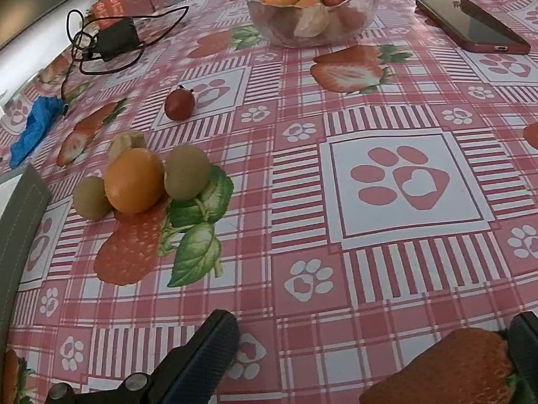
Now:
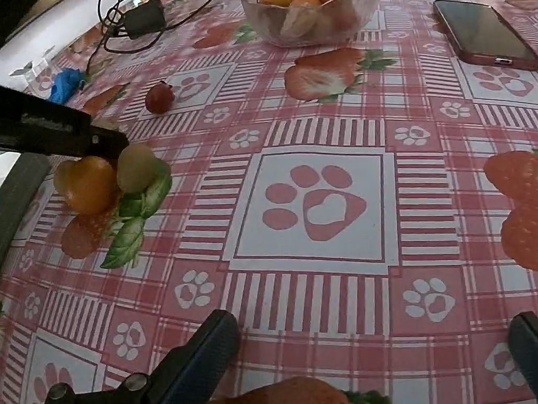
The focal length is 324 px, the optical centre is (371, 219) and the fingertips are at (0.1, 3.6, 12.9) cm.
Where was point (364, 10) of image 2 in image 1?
[371, 8]
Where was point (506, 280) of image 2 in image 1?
out of view
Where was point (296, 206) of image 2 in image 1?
[389, 183]
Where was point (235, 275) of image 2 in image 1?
[353, 253]
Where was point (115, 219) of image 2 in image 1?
[169, 232]
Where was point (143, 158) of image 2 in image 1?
[194, 157]
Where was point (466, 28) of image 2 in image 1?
[459, 20]
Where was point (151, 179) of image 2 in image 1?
[206, 181]
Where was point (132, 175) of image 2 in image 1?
[186, 176]
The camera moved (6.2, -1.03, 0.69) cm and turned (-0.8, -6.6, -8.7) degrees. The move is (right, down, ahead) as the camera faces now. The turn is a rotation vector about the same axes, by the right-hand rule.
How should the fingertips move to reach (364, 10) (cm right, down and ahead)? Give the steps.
Same point in image 1: (371, 8)
Lens distortion: too large to triangulate
Estimated depth ≈ 22.8 cm
Right of the camera ≈ -0.6 cm
Down from the camera ≈ -17.3 cm
From the fingertips = (right, down, depth) - fingertips = (-0.6, -17.3, 22.8) - (0.1, 3.6, 12.9) = (-0.7, -20.9, 9.9) cm
If I closed now, would that point be between the fingertips? no
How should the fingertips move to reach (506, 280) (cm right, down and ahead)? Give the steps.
Same point in image 1: out of view, so can't triangulate
Estimated depth ≈ 12.3 cm
Right of the camera ≈ 5.5 cm
Down from the camera ≈ 2.5 cm
From the fingertips = (right, down, depth) - fingertips = (5.5, 2.5, 12.3) - (0.1, 3.6, 12.9) = (5.4, -1.1, -0.6) cm
If I closed now, would that point be between the fingertips? no
